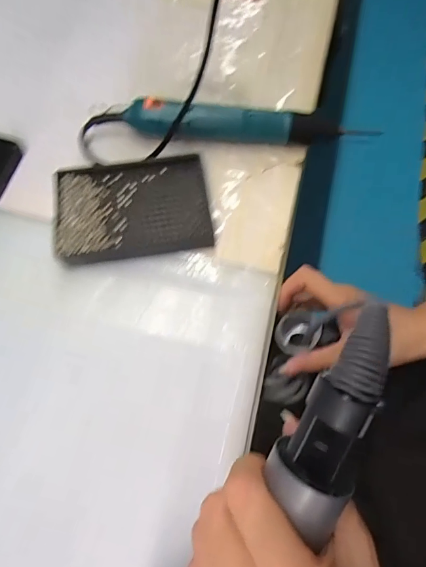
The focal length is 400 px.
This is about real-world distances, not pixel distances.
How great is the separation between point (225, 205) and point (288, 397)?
18.6 cm

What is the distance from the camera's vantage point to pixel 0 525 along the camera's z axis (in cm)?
33.3

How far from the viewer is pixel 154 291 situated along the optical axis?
14.07 inches

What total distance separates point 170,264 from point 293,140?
0.585 ft

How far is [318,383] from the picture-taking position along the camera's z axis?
6.80 inches

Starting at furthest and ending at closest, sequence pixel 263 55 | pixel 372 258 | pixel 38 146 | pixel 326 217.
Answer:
pixel 372 258
pixel 326 217
pixel 38 146
pixel 263 55

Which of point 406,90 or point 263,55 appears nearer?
point 263,55

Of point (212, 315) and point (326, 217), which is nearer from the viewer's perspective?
point (212, 315)

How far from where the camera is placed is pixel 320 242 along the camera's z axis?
3.582 ft

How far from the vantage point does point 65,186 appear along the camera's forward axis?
1.209ft

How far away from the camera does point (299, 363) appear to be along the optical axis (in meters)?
0.355

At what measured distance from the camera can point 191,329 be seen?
13.70 inches

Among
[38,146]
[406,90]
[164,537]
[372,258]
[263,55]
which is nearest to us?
[164,537]

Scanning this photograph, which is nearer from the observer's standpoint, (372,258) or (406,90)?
(406,90)

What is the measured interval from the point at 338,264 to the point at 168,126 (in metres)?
0.870

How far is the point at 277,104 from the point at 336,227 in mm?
683

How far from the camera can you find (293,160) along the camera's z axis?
404 mm

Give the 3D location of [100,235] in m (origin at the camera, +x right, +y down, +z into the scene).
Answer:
(-0.099, -0.043, 0.355)

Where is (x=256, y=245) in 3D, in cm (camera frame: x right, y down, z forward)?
(4.1, -3.5, 37.5)

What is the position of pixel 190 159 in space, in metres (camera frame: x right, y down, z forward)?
(-0.021, -0.117, 0.380)

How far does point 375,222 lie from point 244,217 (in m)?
0.834

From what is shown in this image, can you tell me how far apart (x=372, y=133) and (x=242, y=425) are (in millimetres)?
775

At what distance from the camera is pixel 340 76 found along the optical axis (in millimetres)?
775
